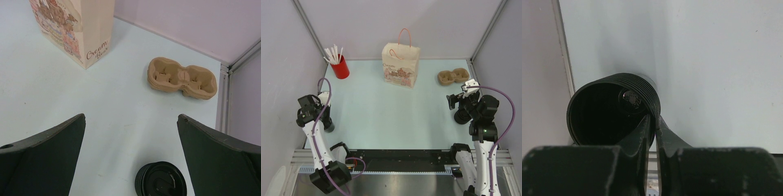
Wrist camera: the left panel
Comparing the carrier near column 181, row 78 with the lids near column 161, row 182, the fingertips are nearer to the lids.
